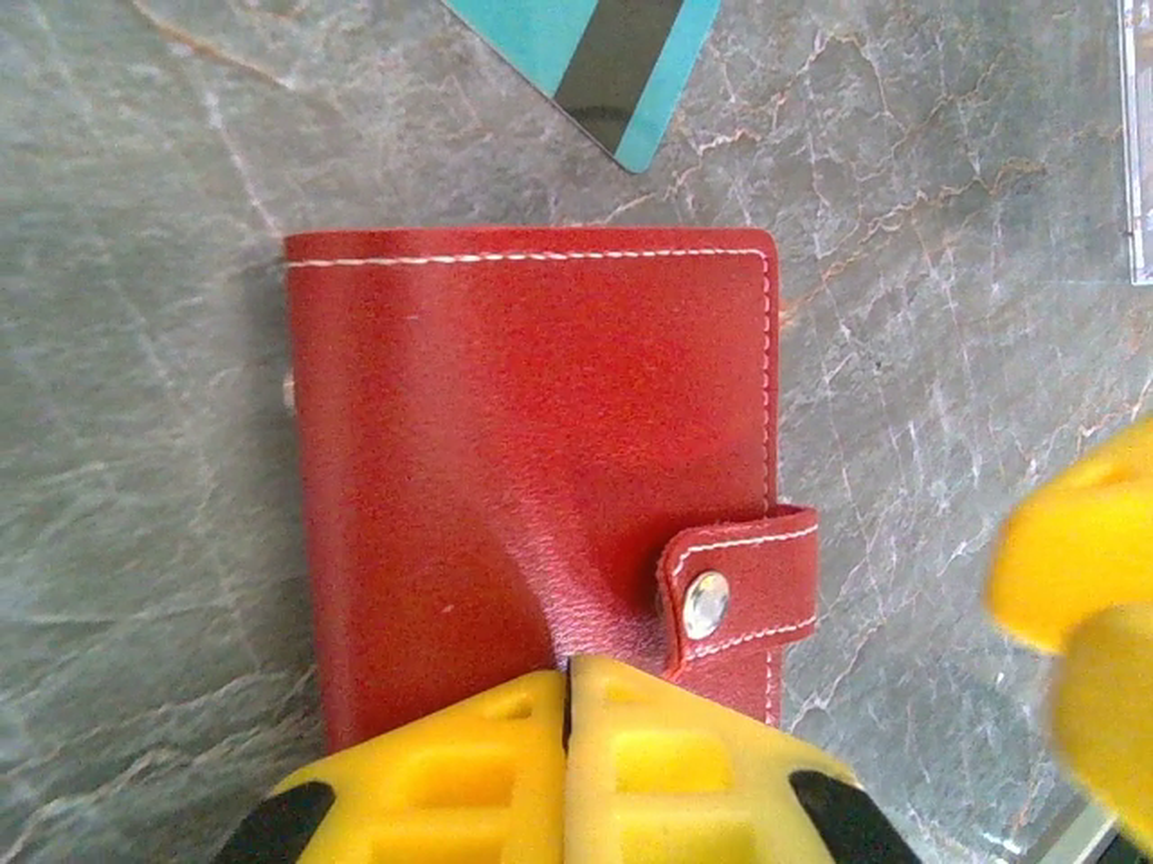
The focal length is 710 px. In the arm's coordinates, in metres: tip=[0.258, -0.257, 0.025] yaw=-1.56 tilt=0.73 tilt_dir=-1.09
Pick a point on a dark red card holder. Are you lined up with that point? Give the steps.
Dark red card holder: pixel (523, 449)
Spot straight below the gripper: (518, 658)
Error right in the picture ≈ -0.009 m
Error up in the picture ≈ 0.034 m
Picture right, in the arm's axes = (cos(yaw), sin(yaw)) = (cos(-1.56), sin(-1.56)) = (0.011, -1.000)
Picture up, in the arm's axes = (-sin(yaw), cos(yaw)) = (1.000, 0.011)
Move = error right × picture right + error up × picture up = -0.009 × (0.011, -1.000) + 0.034 × (1.000, 0.011) = (0.034, 0.009) m
New position = tip + move = (0.258, -0.257) + (0.034, 0.009) = (0.292, -0.248) m
Distance to move = √(0.034² + 0.009²) = 0.035 m
Lined up (within 0.02 m)? 0.035 ≥ 0.02, so no
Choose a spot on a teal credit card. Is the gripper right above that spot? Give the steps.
Teal credit card: pixel (606, 53)
Spot straight below the gripper: (518, 658)
Error right in the picture ≈ 0.016 m
Error up in the picture ≈ 0.087 m
Picture right, in the arm's axes = (cos(yaw), sin(yaw)) = (cos(-1.56), sin(-1.56)) = (0.011, -1.000)
Picture up, in the arm's axes = (-sin(yaw), cos(yaw)) = (1.000, 0.011)
Move = error right × picture right + error up × picture up = 0.016 × (0.011, -1.000) + 0.087 × (1.000, 0.011) = (0.087, -0.015) m
New position = tip + move = (0.258, -0.257) + (0.087, -0.015) = (0.345, -0.272) m
Distance to move = √(0.087² + (-0.015)²) = 0.088 m
Lined up (within 0.02 m)? 0.088 ≥ 0.02, so no
